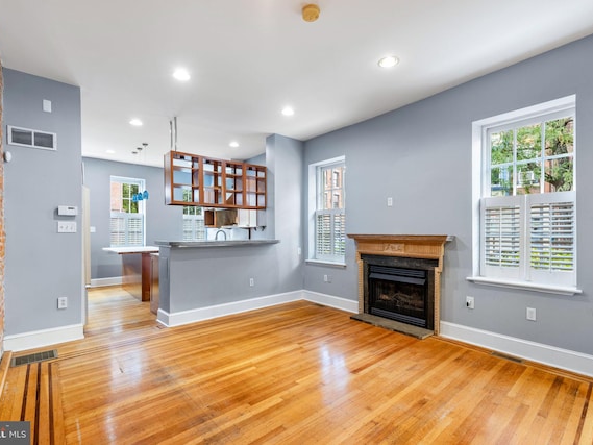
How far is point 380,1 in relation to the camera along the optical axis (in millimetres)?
2158

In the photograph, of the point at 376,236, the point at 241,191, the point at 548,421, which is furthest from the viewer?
the point at 241,191

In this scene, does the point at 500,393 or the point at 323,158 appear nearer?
the point at 500,393

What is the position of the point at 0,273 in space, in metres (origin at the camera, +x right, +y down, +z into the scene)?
(-2.67, 0.46, 2.76)

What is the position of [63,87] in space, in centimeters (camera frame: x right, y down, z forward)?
(-248, -144, 326)

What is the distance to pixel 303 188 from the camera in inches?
215

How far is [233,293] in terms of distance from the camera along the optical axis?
14.9 feet

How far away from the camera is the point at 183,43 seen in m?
2.60

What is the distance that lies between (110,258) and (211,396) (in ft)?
19.1

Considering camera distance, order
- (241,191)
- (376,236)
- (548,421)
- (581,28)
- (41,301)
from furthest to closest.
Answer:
(241,191), (376,236), (41,301), (581,28), (548,421)

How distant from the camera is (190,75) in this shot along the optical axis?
10.3ft

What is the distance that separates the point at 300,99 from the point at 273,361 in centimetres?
291

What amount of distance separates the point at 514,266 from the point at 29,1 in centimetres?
457

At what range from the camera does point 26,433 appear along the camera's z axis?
1.75 m

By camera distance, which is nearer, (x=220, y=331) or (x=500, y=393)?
(x=500, y=393)

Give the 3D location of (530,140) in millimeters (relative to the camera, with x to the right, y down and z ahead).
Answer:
(2306, -811, 3093)

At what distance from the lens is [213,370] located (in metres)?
2.67

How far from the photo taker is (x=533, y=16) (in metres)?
2.31

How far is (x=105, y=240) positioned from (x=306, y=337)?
18.3ft

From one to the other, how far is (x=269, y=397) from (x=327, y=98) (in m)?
3.18

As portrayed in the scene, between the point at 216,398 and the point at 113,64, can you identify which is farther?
the point at 113,64

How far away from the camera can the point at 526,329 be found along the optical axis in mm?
2929

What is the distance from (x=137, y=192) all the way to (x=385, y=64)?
6506 millimetres
